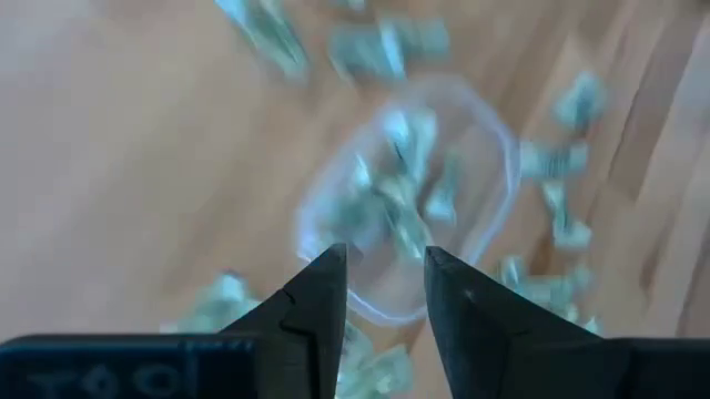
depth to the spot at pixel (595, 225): 0.30 m.
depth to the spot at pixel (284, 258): 0.22 m.
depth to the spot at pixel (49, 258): 0.19 m.
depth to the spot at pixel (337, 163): 0.24 m.
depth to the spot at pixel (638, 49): 0.35 m.
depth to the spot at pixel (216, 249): 0.21 m.
